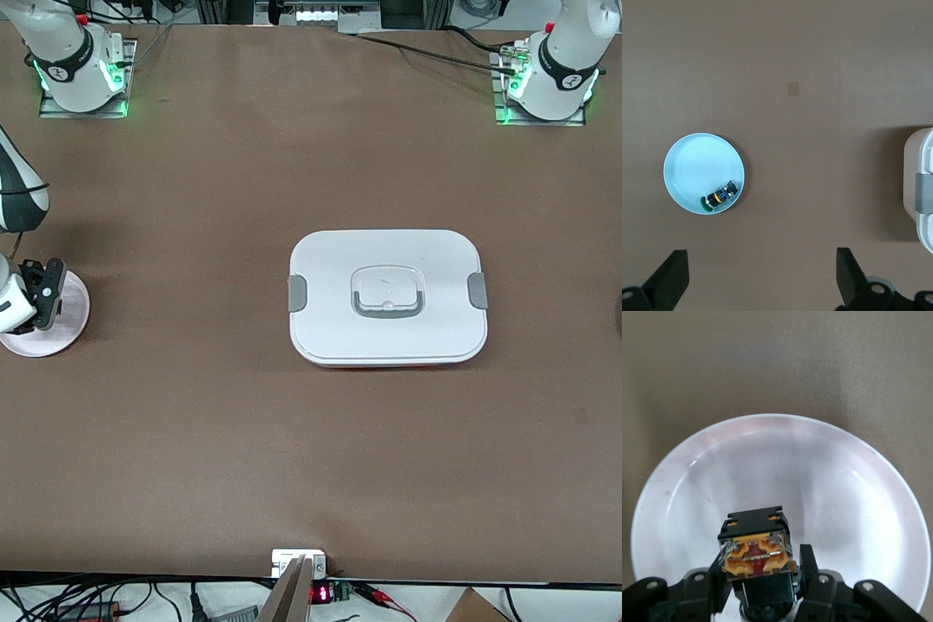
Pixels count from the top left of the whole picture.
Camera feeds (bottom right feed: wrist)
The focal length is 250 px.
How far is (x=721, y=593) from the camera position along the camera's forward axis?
0.409 ft

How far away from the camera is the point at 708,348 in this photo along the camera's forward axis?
15.5 cm

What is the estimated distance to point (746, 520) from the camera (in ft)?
0.443

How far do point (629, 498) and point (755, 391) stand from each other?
11.8 cm

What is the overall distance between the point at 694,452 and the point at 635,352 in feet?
0.243

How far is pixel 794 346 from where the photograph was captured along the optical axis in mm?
149

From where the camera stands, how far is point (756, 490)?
16.4 cm

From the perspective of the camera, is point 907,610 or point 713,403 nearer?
point 907,610

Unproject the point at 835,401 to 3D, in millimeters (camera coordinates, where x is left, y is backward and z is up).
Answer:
(-35, -152, 40)

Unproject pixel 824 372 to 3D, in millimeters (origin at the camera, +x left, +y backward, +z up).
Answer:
(-28, -149, 56)

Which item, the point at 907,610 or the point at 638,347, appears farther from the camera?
the point at 638,347

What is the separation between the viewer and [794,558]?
167 millimetres

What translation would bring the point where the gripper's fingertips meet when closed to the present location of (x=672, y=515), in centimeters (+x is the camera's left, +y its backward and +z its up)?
(6.7, -0.9, 2.7)

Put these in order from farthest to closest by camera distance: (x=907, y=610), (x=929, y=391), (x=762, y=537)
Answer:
1. (x=929, y=391)
2. (x=762, y=537)
3. (x=907, y=610)

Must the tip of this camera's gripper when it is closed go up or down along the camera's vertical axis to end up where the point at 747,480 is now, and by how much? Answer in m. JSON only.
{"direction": "up", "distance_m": 0.051}

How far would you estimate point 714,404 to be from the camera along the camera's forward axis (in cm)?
16.1

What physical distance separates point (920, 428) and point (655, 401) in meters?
0.169

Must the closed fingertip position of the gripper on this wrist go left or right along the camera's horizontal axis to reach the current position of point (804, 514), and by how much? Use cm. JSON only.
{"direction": "right", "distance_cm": 2.3}

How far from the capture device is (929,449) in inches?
5.91

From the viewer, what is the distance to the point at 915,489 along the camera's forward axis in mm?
156

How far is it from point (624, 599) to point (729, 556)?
44mm

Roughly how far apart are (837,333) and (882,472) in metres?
0.085

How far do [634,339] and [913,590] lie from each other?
23.5 centimetres

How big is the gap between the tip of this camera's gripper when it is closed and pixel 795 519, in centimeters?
3.1

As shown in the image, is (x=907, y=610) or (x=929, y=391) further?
(x=929, y=391)

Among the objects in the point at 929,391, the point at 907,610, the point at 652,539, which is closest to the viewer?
the point at 907,610

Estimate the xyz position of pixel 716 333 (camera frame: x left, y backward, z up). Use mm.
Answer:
(37, -153, 81)
